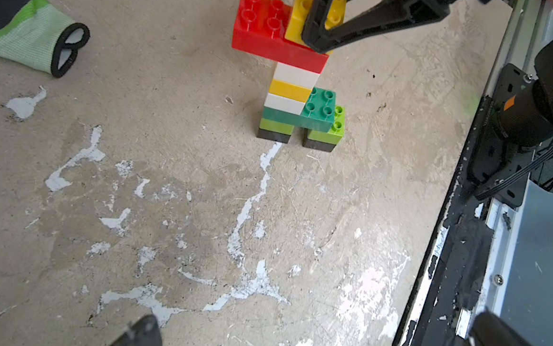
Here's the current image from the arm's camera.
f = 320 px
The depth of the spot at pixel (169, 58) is 34 cm.
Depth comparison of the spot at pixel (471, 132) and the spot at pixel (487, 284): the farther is the spot at pixel (471, 132).
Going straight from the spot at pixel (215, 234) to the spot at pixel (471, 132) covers 33 cm.
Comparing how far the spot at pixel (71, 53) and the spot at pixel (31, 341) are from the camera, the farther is the spot at pixel (71, 53).
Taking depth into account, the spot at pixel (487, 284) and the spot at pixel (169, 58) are 40 cm apart.
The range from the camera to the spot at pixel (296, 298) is 29 cm.
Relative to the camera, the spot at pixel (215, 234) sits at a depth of 29 cm.
